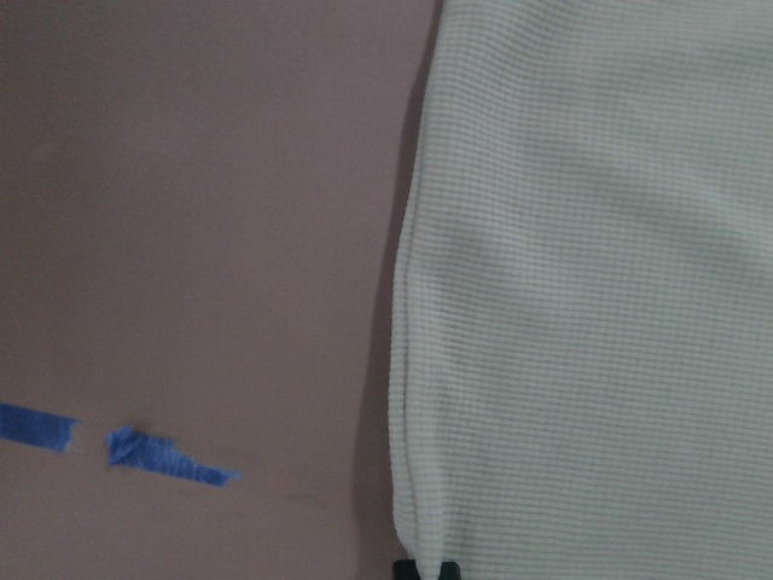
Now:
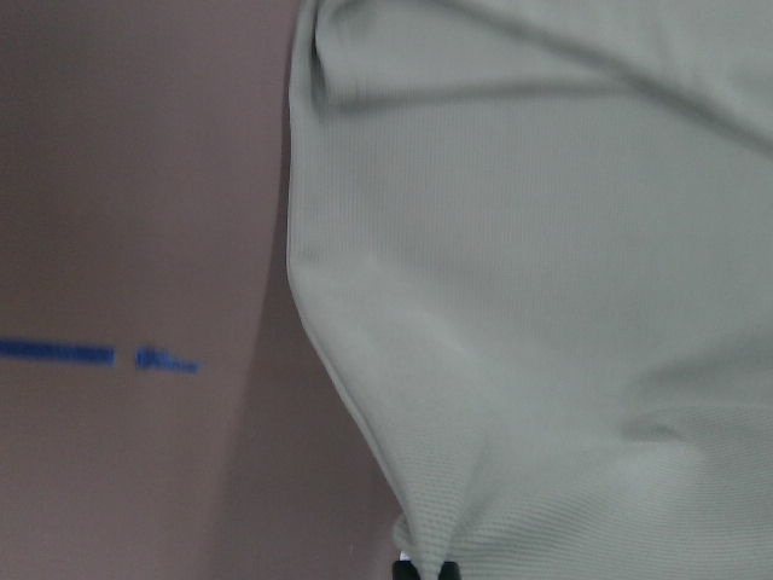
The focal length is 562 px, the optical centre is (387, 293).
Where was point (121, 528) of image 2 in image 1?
out of view
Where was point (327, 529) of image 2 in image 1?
out of view
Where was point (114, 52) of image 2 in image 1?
out of view
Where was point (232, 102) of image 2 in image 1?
[343, 65]
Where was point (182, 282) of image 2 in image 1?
[201, 395]
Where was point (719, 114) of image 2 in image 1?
out of view
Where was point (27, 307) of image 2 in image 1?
out of view
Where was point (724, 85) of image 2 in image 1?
out of view
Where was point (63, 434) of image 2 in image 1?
out of view
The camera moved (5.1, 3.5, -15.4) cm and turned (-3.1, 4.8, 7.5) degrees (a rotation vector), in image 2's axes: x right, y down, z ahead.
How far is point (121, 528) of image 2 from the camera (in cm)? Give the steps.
In image 1: out of view, so can't triangulate
Depth by eye ≈ 31.6 cm
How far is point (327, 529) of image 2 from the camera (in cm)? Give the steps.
In image 1: out of view, so can't triangulate
Depth by eye ≈ 33.0 cm
